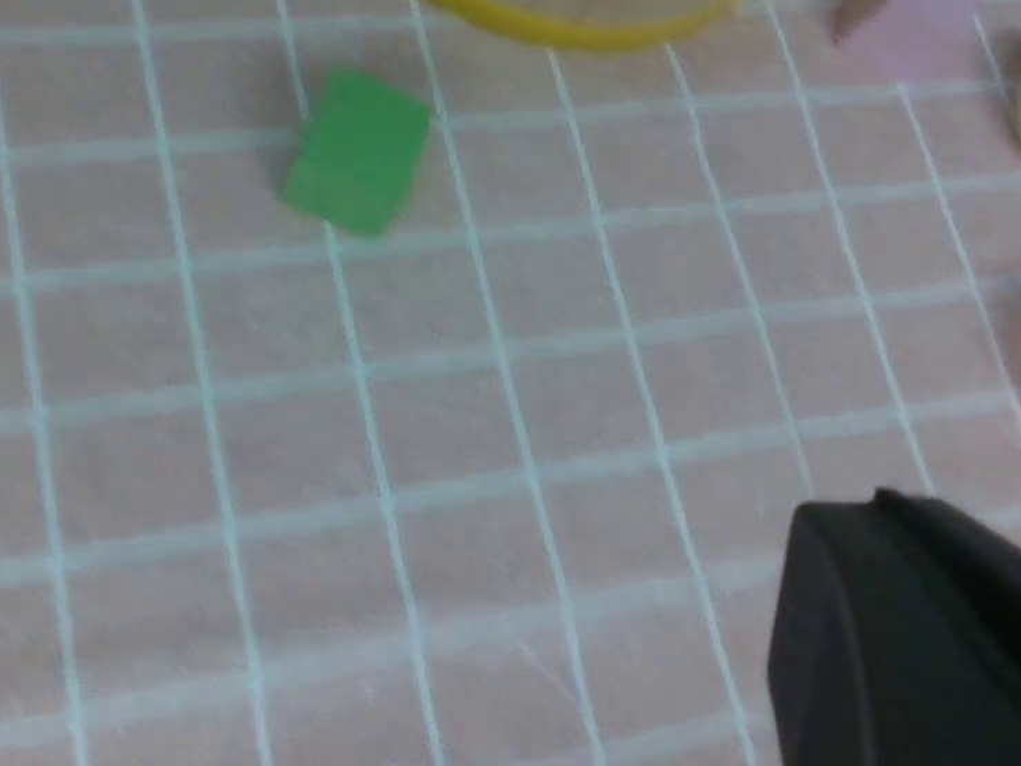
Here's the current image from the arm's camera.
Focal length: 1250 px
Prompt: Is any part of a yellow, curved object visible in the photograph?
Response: Yes, part of a yellow, curved object is visible at the top edge.

Prompt: Would you say the green cube seen at column 358, row 151 is wider than 0.02 metres? (Y/N)
Response: Y

Prompt: How much distance separates the camera from the green cube seen at column 358, row 151? Give it in m. Reply in plain English.
Response: Depth: 0.392 metres.

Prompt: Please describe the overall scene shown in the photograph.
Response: The photograph offers a slightly blurred view of a brownish-grey surface crossed by pale bluish lines that form a grid. A green block sits towards the upper left, while a yellow curved object and a pinkish-purple item are partly visible along the top. A dark shape, probably part of the gripper, occupies the lower right corner.

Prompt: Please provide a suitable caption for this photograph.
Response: Several colourful objects rest on a surface marked with a pale grid, viewed from above.

